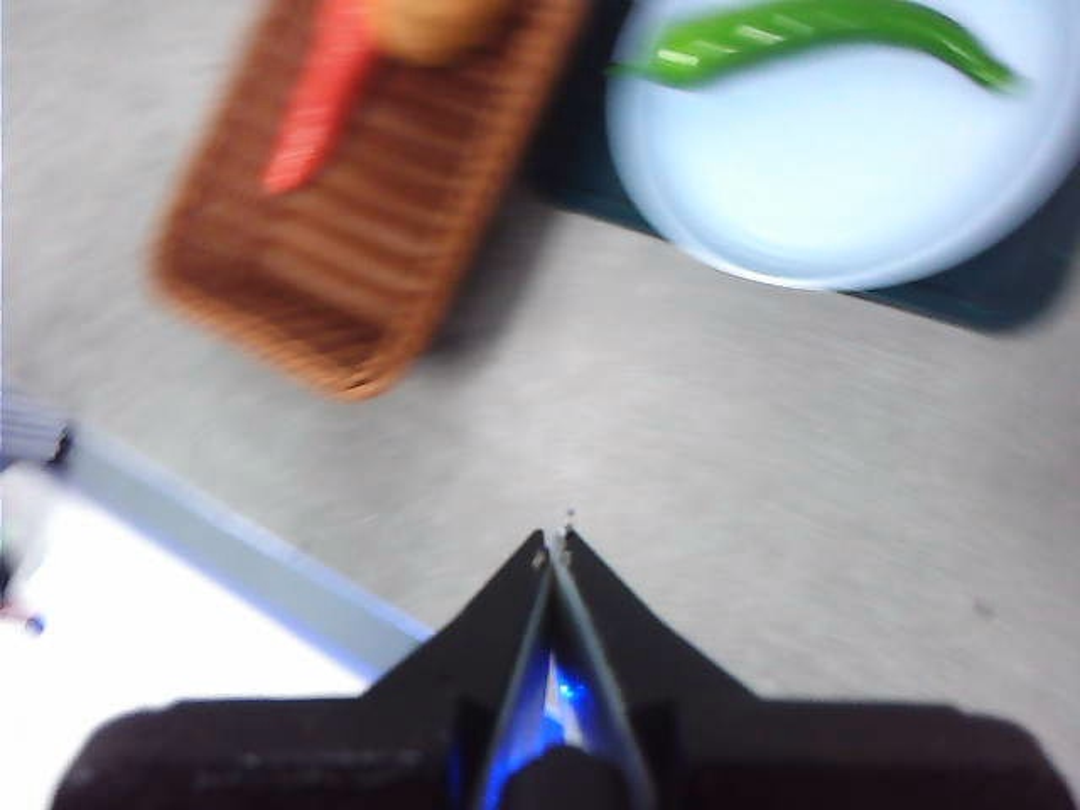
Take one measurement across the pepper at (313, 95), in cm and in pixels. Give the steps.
Actual span ≈ 3.5 cm
Edges: (294, 89), (349, 107)
Apparent span = √((349 − 294)² + (107 − 89)²) = 58 px
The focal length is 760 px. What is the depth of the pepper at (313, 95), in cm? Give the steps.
Depth = focal length × actual span / apparent span = 760 × 3.5 / 58 = 45.9 cm
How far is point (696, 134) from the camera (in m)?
0.383
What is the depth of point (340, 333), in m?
0.423
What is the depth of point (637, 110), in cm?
37.9
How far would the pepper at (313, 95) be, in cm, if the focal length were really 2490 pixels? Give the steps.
Depth = focal length × actual span / apparent span = 2490 × 3.5 / 58 = 150.3 cm
